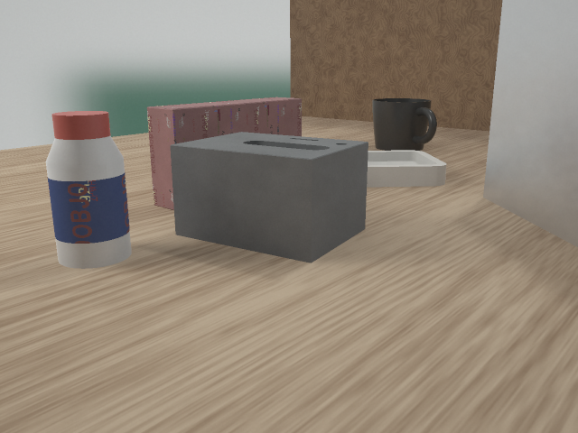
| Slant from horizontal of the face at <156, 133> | 90 degrees |
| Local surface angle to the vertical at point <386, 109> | 3 degrees |
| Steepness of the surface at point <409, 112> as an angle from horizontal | 86 degrees |
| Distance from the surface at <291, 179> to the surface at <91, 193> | 11.1 cm |
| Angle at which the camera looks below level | 16 degrees |
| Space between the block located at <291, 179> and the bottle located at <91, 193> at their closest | 3.7 cm |
